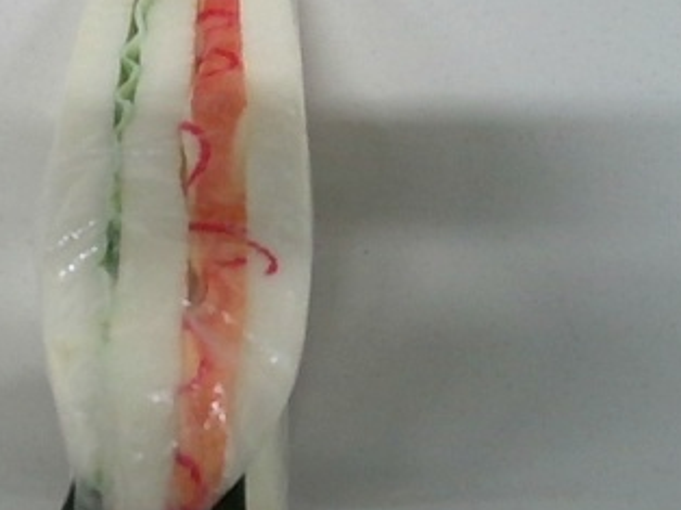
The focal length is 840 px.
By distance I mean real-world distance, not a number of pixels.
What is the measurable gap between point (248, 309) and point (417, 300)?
103 mm

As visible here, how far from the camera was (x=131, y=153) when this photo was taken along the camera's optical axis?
152 mm

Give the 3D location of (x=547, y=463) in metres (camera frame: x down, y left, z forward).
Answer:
(0.060, -0.059, 0.256)

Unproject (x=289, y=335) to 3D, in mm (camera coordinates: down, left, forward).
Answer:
(13, 9, 139)

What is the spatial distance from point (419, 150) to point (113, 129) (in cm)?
9.1

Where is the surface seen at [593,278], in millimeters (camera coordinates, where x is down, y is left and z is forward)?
(6, -67, 238)

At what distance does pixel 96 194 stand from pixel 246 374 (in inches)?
1.71

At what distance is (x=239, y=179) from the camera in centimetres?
14.9

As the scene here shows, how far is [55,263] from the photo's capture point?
0.14 metres

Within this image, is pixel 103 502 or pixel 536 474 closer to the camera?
pixel 103 502

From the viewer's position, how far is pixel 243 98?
16.0cm

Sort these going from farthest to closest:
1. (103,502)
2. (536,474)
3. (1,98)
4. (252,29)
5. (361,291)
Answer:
(536,474) > (361,291) > (1,98) > (252,29) > (103,502)

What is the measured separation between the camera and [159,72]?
0.542ft

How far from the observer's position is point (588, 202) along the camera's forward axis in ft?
0.76

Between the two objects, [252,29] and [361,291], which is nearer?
[252,29]

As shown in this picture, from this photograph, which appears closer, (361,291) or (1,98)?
(1,98)

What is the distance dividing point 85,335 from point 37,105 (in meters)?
0.10

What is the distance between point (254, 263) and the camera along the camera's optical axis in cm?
14.2

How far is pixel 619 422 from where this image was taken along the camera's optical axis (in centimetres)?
25.4

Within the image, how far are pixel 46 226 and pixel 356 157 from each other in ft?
0.32

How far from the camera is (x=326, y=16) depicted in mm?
208

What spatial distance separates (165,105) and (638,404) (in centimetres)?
16.6

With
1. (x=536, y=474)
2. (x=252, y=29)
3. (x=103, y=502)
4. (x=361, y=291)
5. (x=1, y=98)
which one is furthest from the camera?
(x=536, y=474)
